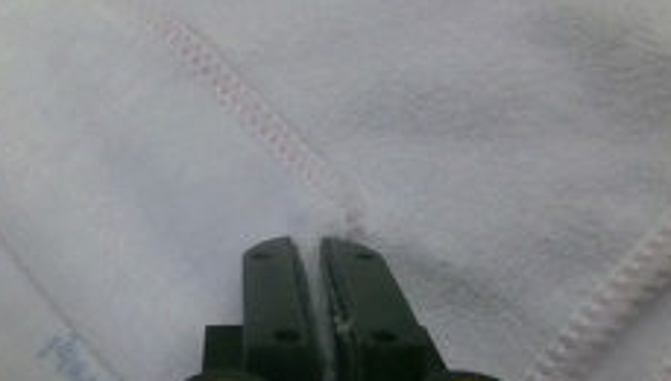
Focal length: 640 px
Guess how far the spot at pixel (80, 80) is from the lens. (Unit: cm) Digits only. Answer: 16.8
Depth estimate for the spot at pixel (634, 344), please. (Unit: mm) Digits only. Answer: 105
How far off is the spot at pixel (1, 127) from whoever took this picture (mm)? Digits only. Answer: 166
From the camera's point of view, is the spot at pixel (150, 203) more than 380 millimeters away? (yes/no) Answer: no
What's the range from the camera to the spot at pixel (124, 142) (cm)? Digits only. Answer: 16.1
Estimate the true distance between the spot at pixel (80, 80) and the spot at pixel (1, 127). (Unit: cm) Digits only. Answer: 2.5
